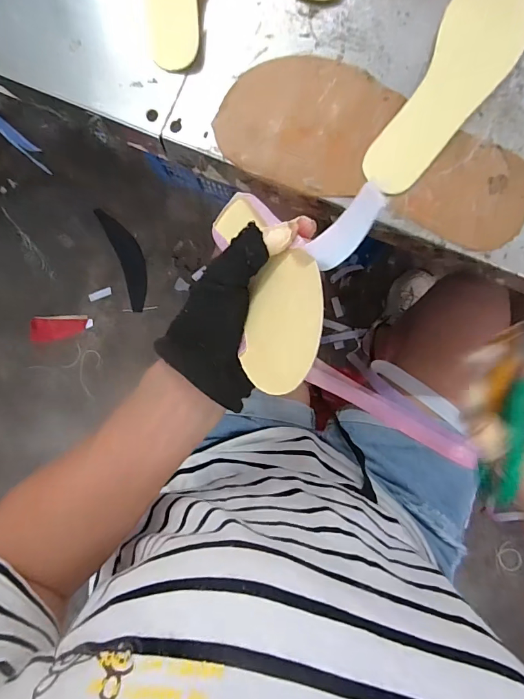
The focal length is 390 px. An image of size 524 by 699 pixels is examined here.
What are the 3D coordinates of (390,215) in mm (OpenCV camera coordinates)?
(102, -107, 311)

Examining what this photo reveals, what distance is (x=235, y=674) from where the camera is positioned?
0.14 meters

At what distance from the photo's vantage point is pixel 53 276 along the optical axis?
1.03 meters

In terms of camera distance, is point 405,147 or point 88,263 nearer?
point 405,147

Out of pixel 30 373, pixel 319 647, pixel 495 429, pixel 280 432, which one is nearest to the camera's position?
pixel 319 647

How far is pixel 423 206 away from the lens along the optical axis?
0.31 meters

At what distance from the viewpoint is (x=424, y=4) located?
30.5 centimetres

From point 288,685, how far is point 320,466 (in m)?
0.22

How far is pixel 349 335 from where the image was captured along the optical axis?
100.6 centimetres

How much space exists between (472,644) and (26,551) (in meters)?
0.25

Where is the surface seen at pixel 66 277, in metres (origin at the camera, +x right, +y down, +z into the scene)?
(-0.531, -0.194, 1.040)

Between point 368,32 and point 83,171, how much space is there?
0.93 metres

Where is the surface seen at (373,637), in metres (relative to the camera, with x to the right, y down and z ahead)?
(0.045, 0.117, 0.161)

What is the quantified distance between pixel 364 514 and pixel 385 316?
67.3cm

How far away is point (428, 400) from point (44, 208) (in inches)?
42.68

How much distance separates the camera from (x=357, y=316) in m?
1.01

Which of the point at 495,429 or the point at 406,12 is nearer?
the point at 495,429

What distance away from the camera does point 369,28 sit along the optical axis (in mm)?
310

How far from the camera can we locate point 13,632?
0.626 ft

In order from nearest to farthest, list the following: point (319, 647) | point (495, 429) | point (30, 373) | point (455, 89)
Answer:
point (319, 647)
point (495, 429)
point (455, 89)
point (30, 373)

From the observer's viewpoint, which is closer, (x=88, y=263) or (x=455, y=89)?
(x=455, y=89)

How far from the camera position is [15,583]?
221mm

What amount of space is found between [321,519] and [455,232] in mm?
239
